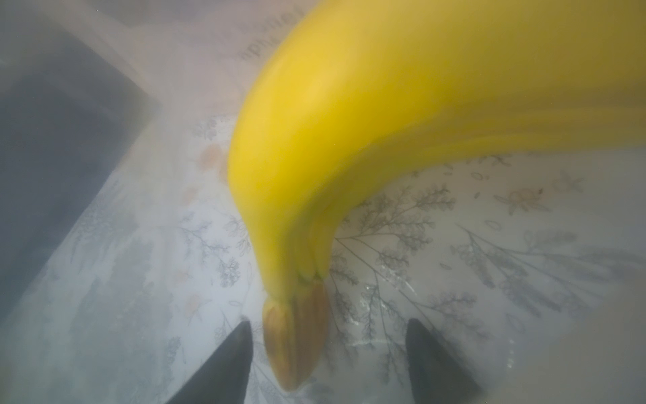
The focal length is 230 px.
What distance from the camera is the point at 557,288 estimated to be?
8.7 cm

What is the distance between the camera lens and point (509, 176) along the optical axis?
0.353 feet

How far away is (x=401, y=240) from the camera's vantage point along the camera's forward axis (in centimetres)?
11.7

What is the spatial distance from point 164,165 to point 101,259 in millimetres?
106

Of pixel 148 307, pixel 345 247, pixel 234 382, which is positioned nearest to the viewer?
pixel 234 382

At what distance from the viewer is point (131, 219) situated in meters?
0.232

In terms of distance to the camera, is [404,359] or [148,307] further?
[148,307]

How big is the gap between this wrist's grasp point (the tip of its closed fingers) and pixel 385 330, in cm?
2.9

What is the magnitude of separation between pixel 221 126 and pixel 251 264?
147 mm

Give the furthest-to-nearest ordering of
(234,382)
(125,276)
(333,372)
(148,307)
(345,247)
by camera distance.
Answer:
(125,276)
(148,307)
(345,247)
(333,372)
(234,382)

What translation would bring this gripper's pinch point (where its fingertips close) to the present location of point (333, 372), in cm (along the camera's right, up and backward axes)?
(0.3, -2.3, -1.1)

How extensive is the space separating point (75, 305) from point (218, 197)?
0.587ft

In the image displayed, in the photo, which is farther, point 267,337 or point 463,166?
point 463,166

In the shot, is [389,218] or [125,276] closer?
[389,218]

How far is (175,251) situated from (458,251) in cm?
20.2

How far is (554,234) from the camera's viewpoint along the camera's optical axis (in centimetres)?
9.3

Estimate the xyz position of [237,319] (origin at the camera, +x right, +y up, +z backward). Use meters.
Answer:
(-0.054, -0.066, -0.138)

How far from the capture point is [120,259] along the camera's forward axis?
0.701ft

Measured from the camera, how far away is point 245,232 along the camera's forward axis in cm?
16.2

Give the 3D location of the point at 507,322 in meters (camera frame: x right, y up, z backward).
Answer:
(0.071, -0.043, -0.089)

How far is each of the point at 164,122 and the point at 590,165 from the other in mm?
380

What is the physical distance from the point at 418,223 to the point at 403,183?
0.023 m

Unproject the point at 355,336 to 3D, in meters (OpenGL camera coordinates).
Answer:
(0.014, -0.059, -0.108)

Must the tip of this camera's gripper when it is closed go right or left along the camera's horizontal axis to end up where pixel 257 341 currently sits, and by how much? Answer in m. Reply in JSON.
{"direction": "left", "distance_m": 0.039}

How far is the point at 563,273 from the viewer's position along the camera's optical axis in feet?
0.288

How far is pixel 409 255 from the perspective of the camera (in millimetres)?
113

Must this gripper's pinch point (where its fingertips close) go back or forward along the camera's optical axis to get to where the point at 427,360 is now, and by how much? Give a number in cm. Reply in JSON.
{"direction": "back", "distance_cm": 2.0}
